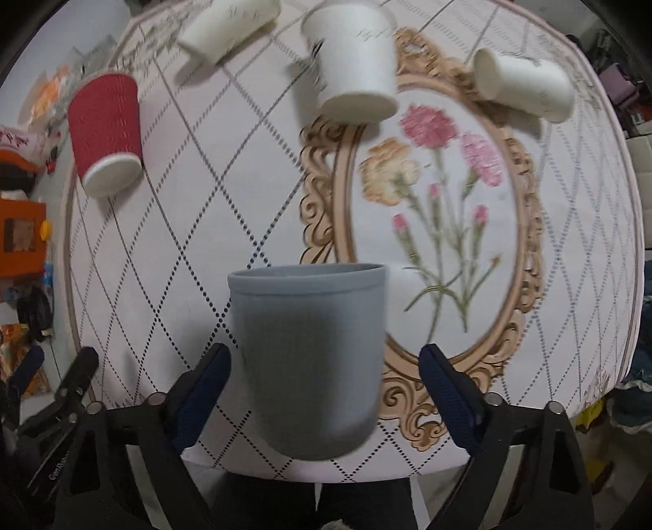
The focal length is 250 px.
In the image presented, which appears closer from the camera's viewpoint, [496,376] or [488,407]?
[488,407]

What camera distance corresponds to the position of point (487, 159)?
16.4 centimetres

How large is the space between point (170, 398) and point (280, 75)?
0.242m

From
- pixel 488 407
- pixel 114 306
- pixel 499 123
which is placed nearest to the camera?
pixel 488 407

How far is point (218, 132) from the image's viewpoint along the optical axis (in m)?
0.174

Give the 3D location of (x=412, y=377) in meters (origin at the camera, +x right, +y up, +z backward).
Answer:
(0.070, -0.080, -0.181)

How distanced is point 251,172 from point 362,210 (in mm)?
90

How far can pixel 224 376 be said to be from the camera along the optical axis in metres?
0.100

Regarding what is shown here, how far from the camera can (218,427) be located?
195mm

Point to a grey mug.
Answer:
(309, 359)

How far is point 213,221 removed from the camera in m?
0.180

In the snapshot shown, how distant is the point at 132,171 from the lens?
0.530ft

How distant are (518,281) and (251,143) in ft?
0.827

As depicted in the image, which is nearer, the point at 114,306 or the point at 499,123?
the point at 499,123

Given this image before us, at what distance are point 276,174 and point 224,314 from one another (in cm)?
11.4

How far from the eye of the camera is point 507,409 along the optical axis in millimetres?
57

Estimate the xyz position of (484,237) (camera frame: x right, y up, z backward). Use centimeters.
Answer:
(12.8, 3.2, -17.0)

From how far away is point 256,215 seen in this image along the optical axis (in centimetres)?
17.8
